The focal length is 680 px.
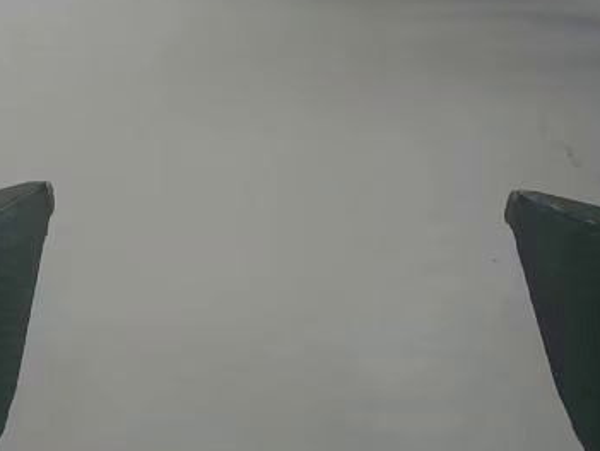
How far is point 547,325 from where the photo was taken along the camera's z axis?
0.096 metres

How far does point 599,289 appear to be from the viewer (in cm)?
8.2

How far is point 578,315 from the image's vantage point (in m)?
0.087

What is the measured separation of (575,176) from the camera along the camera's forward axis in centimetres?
25.4
